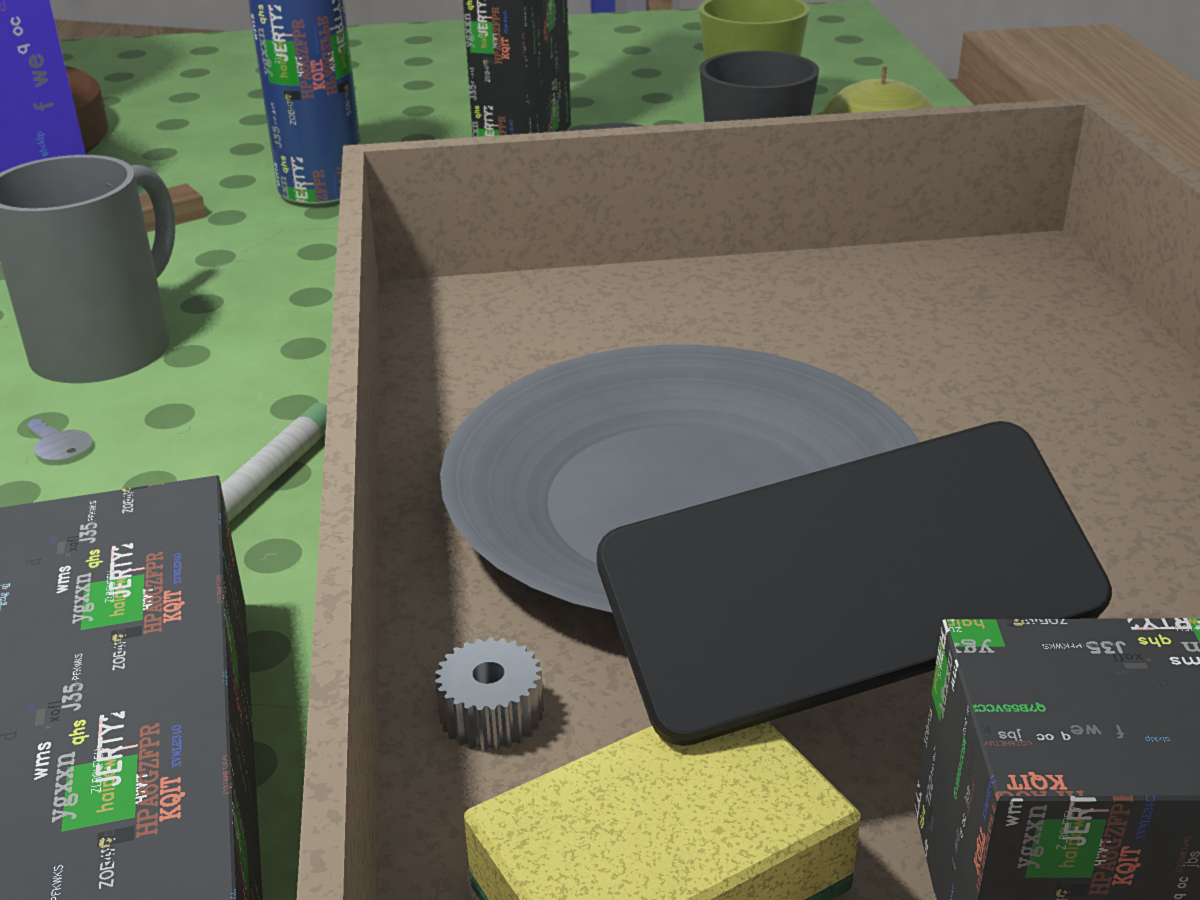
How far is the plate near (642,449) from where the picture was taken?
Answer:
58.5 centimetres
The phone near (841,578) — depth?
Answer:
42.0 centimetres
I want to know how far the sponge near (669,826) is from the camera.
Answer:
37.7 centimetres
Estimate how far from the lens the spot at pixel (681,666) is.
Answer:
40.6 centimetres
